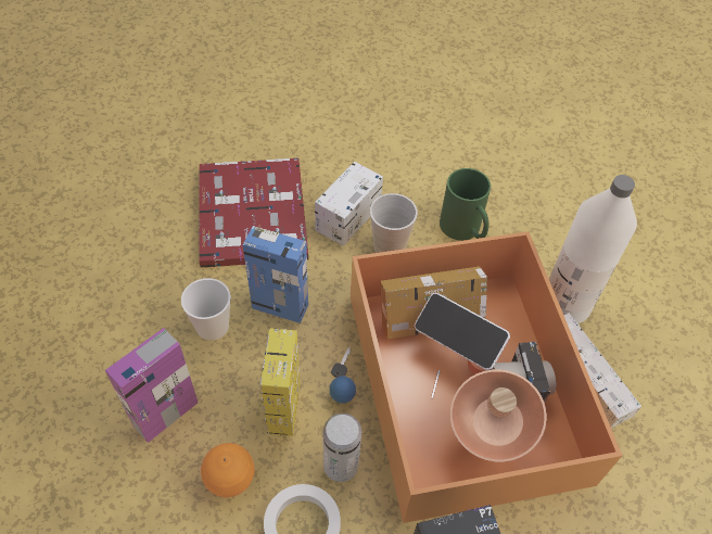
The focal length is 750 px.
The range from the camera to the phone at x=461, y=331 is 118.5 cm.
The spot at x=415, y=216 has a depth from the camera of 129.6 cm.
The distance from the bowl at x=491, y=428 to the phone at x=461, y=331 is 15.7 cm.
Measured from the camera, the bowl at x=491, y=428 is 112.2 cm away.
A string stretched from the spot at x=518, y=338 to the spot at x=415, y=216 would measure 27.0 cm.
